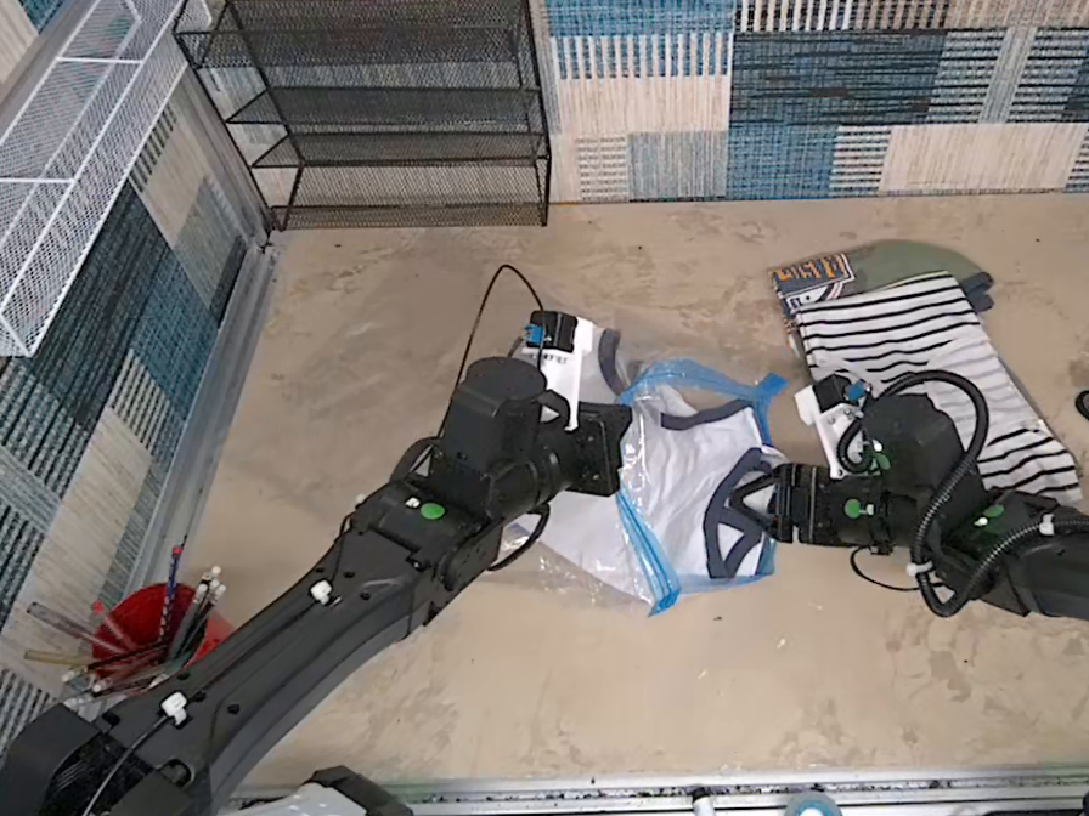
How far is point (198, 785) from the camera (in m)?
0.424
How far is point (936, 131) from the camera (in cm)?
119.3
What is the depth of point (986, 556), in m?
0.639
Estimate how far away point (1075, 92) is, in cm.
114.4
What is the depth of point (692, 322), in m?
1.117
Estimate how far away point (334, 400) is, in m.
1.047
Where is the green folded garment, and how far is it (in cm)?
(863, 267), 112.3 cm
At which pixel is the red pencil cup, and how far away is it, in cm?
(137, 634), 78.4 cm
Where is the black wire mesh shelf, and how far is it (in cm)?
(346, 89), 111.8 cm
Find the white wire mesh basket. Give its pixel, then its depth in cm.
(12, 238), 74.3 cm
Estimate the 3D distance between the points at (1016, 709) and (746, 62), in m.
0.742
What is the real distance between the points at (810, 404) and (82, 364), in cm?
69.8
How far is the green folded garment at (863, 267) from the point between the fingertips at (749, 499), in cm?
38.1
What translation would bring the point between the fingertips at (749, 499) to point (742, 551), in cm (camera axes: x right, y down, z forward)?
-0.6, 5.1, 0.8
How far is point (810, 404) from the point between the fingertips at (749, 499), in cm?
11.3
